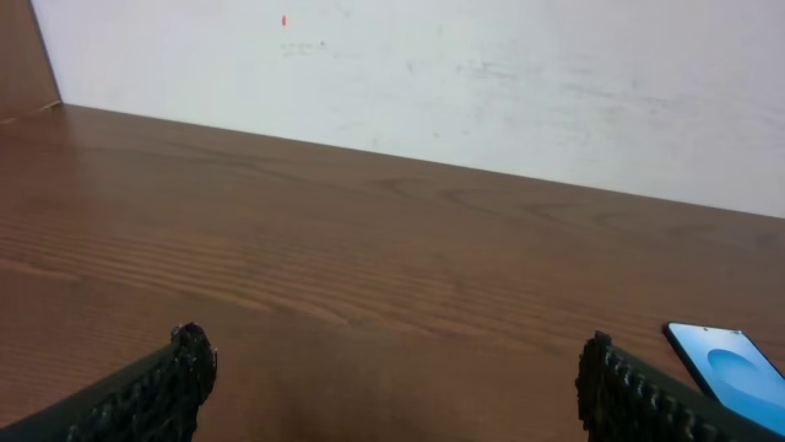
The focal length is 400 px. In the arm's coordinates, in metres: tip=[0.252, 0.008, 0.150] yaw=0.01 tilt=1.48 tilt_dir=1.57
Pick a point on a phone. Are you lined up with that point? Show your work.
Phone: at (730, 366)
Going straight down, the gripper lands: below the image
Offset right in the image ≈ 0.304 m
Offset up in the image ≈ 0.155 m
Image right, in the arm's axes = (cos(yaw), sin(yaw)) = (cos(0.01), sin(0.01)) = (1.000, 0.010)
Image up, in the arm's axes = (-sin(yaw), cos(yaw)) = (-0.010, 1.000)
Move = offset right * image right + offset up * image up = 0.304 * (1.000, 0.010) + 0.155 * (-0.010, 1.000) = (0.302, 0.158) m
Target = tip + move = (0.252, 0.008) + (0.302, 0.158) = (0.554, 0.166) m
Distance to move = sqrt(0.302^2 + 0.158^2) = 0.341 m
Lined up (within 0.02 m)? 0.341 >= 0.02, so no
